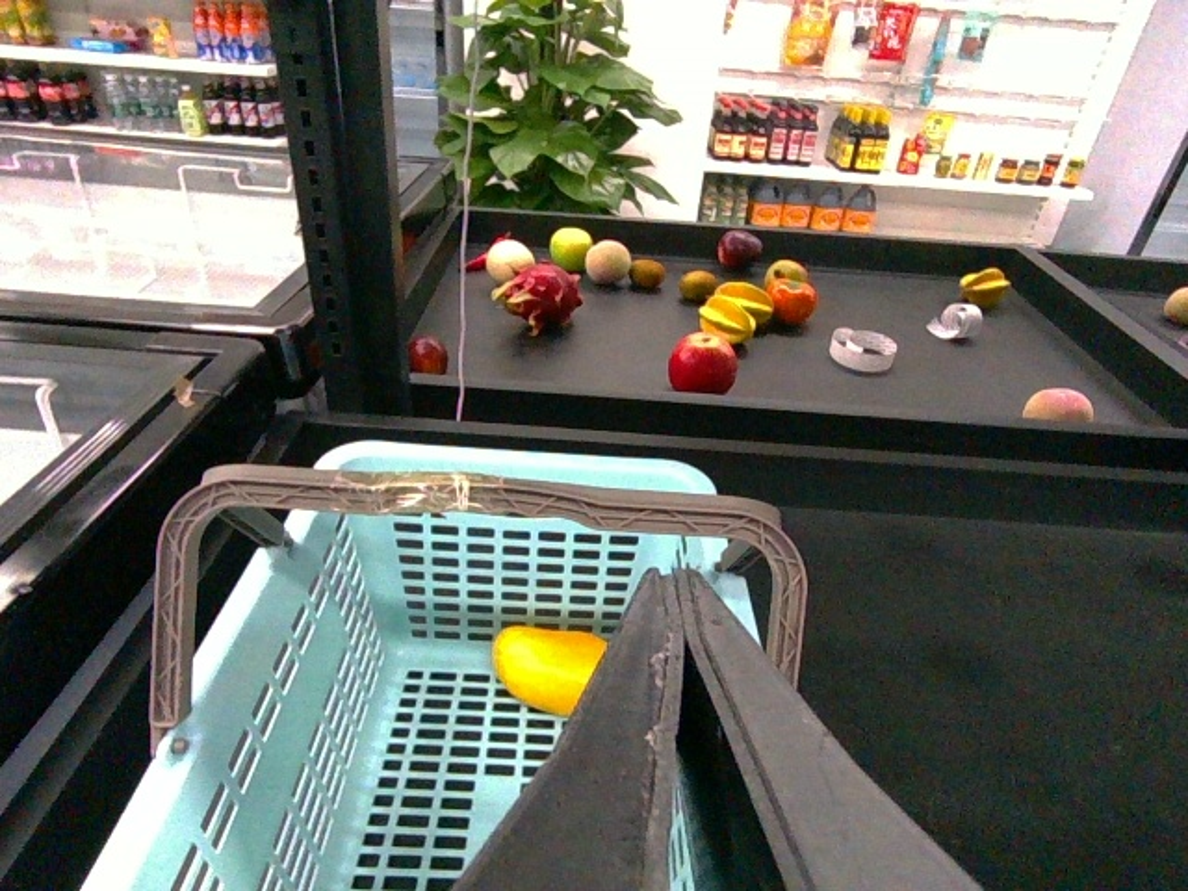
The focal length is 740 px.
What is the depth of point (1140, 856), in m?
0.536
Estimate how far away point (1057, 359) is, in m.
1.256
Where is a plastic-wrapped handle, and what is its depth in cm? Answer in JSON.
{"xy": [245, 490], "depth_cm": 32.3}
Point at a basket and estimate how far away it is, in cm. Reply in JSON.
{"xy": [353, 750], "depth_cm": 53.0}
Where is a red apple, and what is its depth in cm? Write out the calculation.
Position in the image: (702, 362)
Edge pixels: (669, 362), (737, 362)
Size in pixels = 737 − 669 = 68 px
Actual size ≈ 9.5 cm
Distance from the camera = focal length × actual size ÷ size in pixels = 740 × 9.5 ÷ 68 = 103.4 cm
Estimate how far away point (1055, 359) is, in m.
1.256
